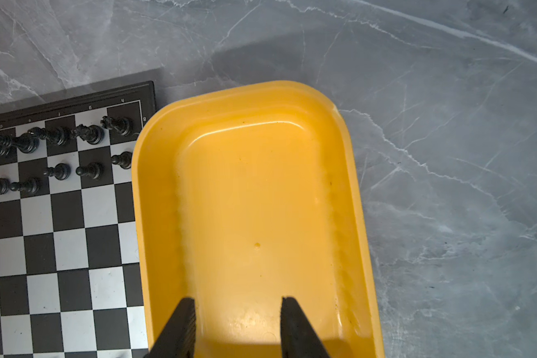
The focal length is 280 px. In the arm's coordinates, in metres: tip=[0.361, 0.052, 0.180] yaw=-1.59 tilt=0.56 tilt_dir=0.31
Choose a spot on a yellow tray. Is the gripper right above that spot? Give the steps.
Yellow tray: pixel (256, 192)
Spot straight below the gripper: (269, 224)
Gap right in the picture ≈ -0.012 m
Gap up in the picture ≈ 0.027 m
Picture right, in the arm's axes = (cos(yaw), sin(yaw)) = (cos(-1.59), sin(-1.59)) = (-0.019, -1.000)
Picture up, in the arm's axes = (-sin(yaw), cos(yaw)) = (1.000, -0.019)
Move = gap right × picture right + gap up × picture up = -0.012 × (-0.019, -1.000) + 0.027 × (1.000, -0.019) = (0.027, 0.011) m
Target = tip + move = (0.361, 0.052) + (0.027, 0.011) = (0.388, 0.063) m
Distance to move = √(0.027² + 0.011²) = 0.029 m
Lined up (within 0.02 m)? 0.029 ≥ 0.02, so no
